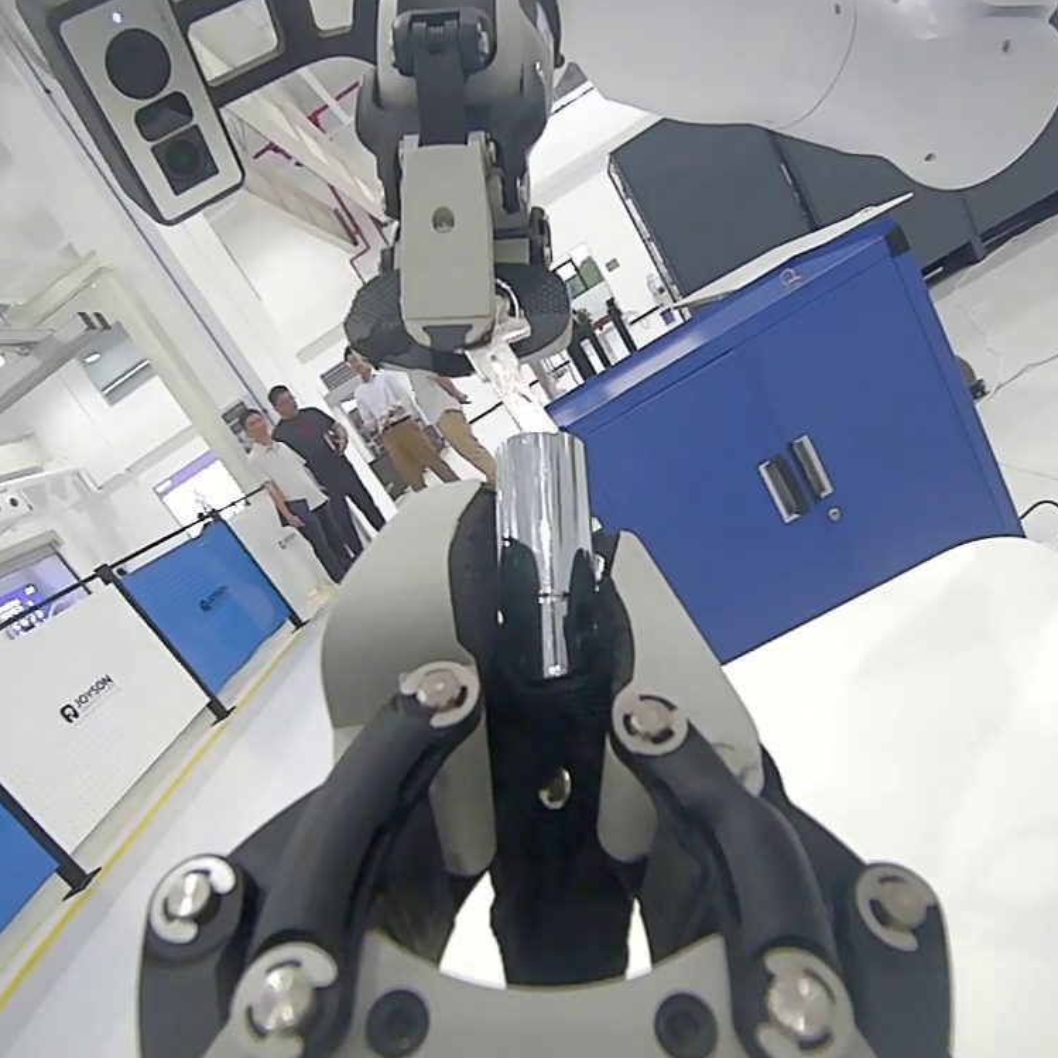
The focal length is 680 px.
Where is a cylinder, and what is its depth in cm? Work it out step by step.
Location: (547, 530)
Edges: (543, 433), (548, 678)
Size in the image = sqrt((548 - 543)^2 + (678 - 433)^2) = 245 px
Actual size ≈ 4.5 cm
Depth = focal length * actual size / size in the image = 680 * 4.5 / 245 = 12.5 cm
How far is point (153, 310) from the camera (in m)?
4.711
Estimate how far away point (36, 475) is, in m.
5.528
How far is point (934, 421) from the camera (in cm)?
109.3
